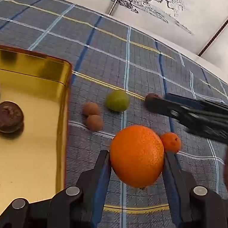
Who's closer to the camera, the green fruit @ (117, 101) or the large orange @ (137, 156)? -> The large orange
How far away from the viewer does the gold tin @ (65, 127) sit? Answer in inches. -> ~7.6 inches
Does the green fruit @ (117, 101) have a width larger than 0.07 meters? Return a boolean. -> False
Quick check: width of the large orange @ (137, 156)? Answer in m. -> ~0.032 meters
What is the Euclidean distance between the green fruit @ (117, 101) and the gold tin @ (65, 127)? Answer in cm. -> ~11.3 centimeters
